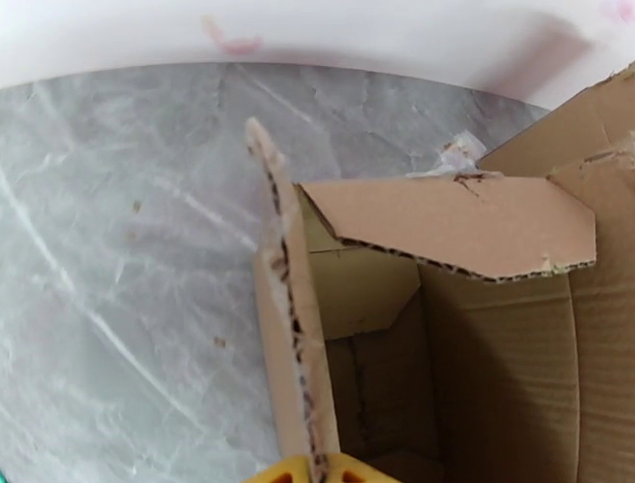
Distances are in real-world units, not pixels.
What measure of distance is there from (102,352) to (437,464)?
292mm

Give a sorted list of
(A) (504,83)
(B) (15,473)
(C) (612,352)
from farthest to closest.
(A) (504,83) > (B) (15,473) > (C) (612,352)

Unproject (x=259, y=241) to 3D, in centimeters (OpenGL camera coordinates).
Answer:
(-4.5, 0.1, -31.2)

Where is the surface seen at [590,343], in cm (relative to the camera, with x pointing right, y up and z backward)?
(14.5, -5.1, -17.3)

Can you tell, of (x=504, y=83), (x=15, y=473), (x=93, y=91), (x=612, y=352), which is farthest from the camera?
(x=504, y=83)

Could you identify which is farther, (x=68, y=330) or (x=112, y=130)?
(x=112, y=130)

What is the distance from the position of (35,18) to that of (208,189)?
8.67 inches

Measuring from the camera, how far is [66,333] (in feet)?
0.849

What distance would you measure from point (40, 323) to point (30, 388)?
5.3 cm

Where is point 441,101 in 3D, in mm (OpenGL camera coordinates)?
(128, 147, -394)

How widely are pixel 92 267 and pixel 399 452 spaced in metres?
0.288

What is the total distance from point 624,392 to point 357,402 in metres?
0.204

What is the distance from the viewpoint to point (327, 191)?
144 millimetres

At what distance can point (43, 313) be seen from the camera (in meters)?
0.257

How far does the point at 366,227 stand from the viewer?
0.432 ft

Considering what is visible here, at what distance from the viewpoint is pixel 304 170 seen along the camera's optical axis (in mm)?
336

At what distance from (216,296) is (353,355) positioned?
0.114 meters

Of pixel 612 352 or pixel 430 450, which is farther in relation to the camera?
pixel 430 450

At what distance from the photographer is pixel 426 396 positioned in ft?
1.042

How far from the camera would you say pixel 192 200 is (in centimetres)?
30.7

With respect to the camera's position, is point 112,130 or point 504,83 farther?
point 504,83

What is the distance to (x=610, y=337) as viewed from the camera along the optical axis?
0.161 m

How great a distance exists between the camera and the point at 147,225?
0.965 feet
